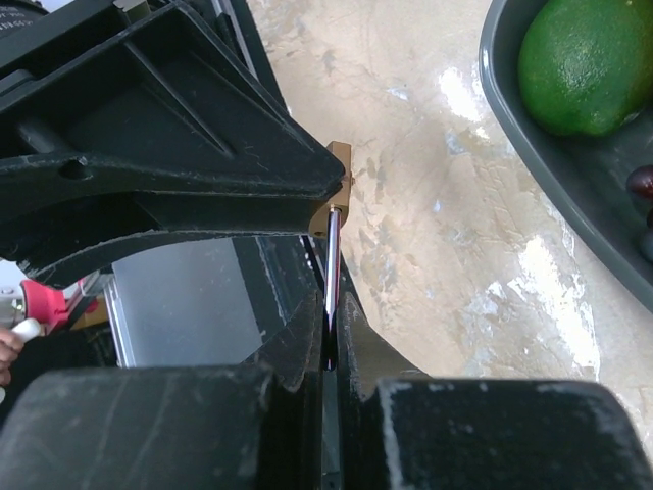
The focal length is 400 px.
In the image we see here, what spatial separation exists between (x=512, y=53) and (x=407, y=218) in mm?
144

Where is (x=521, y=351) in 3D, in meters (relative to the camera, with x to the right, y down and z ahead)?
(0.131, 0.070, 0.278)

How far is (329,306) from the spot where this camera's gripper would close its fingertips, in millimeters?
27

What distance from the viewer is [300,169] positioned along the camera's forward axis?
13.1 cm

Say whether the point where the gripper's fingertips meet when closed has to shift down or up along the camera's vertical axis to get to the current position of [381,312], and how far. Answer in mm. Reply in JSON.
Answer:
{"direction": "down", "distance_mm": 37}

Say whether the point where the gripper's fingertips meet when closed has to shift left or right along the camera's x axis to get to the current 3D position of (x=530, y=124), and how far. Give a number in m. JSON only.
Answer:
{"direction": "right", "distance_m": 0.109}

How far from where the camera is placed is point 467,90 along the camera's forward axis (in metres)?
0.294

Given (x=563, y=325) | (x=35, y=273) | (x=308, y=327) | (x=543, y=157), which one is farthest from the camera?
(x=563, y=325)

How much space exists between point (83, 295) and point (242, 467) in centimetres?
97.5

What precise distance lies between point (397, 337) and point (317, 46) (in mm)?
288

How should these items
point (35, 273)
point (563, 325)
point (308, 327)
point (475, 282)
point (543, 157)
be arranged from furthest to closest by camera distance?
point (475, 282), point (563, 325), point (543, 157), point (35, 273), point (308, 327)

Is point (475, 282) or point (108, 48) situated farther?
point (475, 282)

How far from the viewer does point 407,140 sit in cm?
33.1

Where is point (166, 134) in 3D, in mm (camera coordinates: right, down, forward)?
(-55, -38, 131)

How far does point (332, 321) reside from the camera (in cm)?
11.9

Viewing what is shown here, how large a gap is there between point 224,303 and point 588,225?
0.424 metres

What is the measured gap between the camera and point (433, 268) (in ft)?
1.055

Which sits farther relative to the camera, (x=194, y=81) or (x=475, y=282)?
(x=475, y=282)

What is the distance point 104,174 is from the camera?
0.118 metres

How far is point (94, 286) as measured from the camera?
31.95 inches

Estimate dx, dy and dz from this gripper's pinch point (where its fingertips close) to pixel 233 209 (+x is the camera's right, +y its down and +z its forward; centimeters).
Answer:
(-4.0, -3.5, 1.4)

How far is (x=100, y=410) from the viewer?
0.104 ft

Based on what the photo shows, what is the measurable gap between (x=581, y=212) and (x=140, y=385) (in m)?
0.213

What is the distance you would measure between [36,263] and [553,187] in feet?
0.770

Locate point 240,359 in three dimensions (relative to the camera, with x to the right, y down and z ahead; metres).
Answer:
(-0.118, 0.135, 0.500)

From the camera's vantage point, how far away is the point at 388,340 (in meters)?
0.356

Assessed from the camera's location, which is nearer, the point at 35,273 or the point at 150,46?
the point at 150,46
